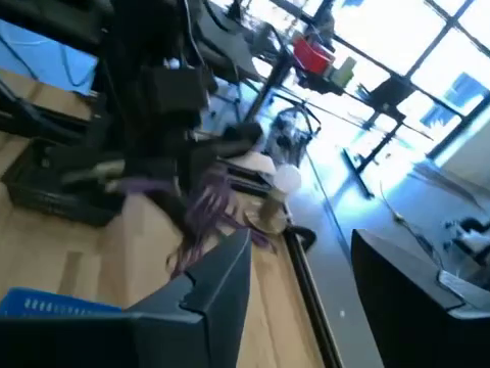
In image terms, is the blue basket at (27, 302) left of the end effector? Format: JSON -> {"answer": true}
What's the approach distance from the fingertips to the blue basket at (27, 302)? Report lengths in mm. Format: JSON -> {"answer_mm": 195}
